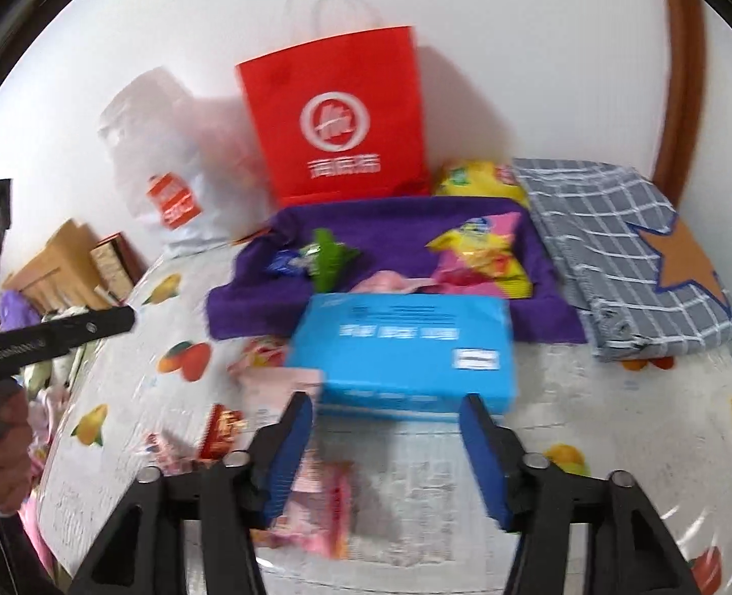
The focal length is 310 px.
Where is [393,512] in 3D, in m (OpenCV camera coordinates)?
(0.016, 0.140, 0.170)

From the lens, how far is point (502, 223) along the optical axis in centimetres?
28.7

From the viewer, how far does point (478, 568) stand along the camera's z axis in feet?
0.419

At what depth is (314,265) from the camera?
330 mm

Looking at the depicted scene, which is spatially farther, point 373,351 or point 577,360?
point 577,360

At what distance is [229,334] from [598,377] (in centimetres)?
36.4

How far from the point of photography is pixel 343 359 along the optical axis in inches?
7.97

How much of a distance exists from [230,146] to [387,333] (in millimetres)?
398

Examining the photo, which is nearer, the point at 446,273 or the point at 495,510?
the point at 495,510

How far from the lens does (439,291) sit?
0.954 feet

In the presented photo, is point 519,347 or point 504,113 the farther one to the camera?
point 504,113

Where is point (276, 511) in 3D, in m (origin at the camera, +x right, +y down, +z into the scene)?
(-0.023, 0.052, 0.062)

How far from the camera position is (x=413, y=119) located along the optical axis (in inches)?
13.09

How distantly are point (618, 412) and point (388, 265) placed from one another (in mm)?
281

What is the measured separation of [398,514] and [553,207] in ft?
1.118

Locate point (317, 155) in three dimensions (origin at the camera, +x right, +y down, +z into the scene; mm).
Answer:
(-68, -194, 392)

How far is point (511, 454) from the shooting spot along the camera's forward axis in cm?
7.1

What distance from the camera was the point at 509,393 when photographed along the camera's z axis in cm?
16.6

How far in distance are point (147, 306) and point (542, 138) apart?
26.74 inches

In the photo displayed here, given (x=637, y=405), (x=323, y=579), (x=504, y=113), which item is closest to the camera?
(x=323, y=579)

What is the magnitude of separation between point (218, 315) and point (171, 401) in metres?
0.106

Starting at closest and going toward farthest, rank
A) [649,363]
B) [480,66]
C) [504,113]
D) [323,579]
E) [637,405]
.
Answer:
[323,579]
[637,405]
[649,363]
[480,66]
[504,113]

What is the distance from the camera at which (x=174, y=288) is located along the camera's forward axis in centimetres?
41.6
